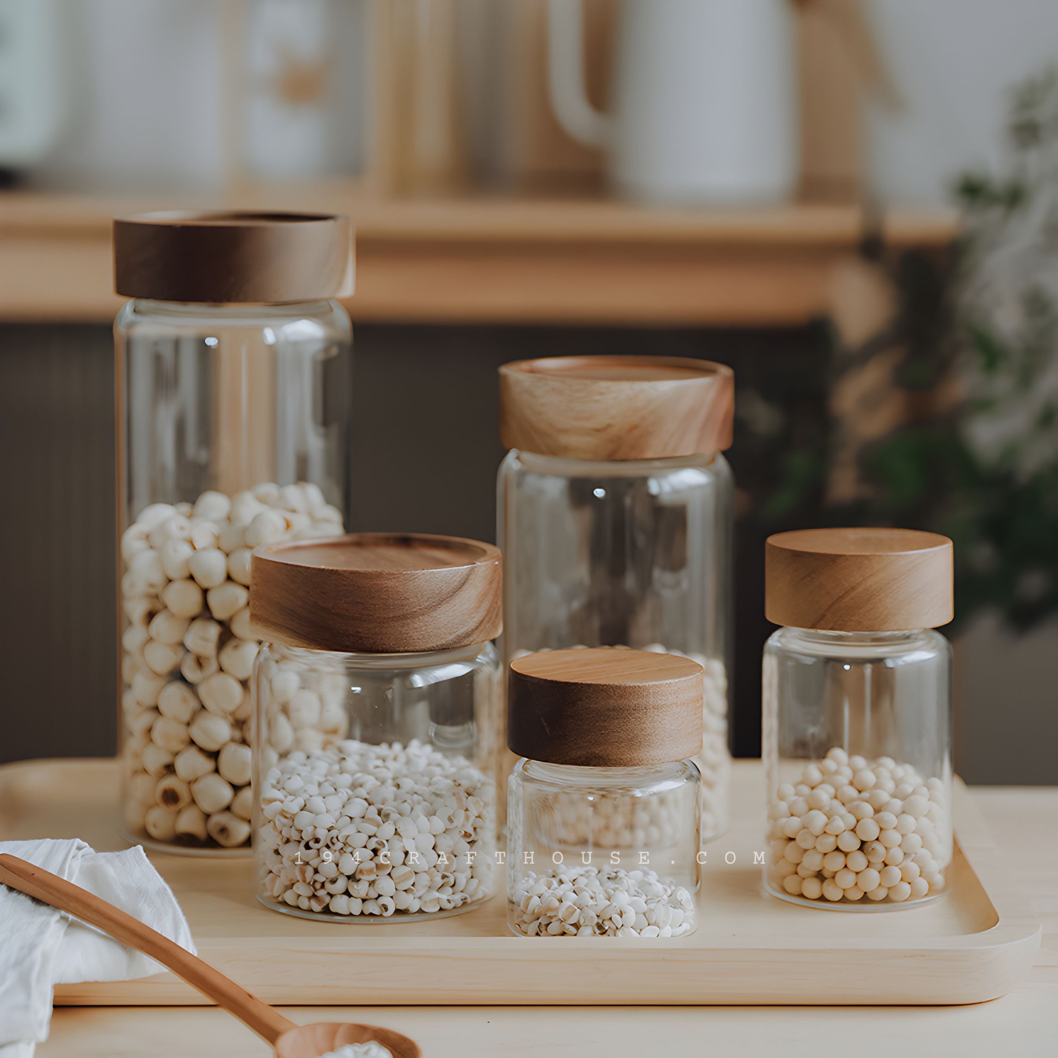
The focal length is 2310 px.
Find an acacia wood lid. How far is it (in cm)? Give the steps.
Pixel: (377, 593)
Opposite edges: (250, 593), (502, 593)
Span in pixels = 502 - 250 = 252 px
Physical span ≈ 7.5 cm
Distance from the camera = focal length · physical span / span in pixels = 2310 · 7.5 / 252 = 68.8 cm
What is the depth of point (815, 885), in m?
0.721
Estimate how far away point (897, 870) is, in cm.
71.7
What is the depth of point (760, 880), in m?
0.746
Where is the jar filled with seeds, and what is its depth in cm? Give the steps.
Pixel: (215, 488)
Opposite edges: (172, 847), (247, 218)
Span in pixels = √((247 - 172)² + (847 - 218)²) = 633 px
Physical span ≈ 21.2 cm
Distance from the camera = focal length · physical span / span in pixels = 2310 · 21.2 / 633 = 77.4 cm
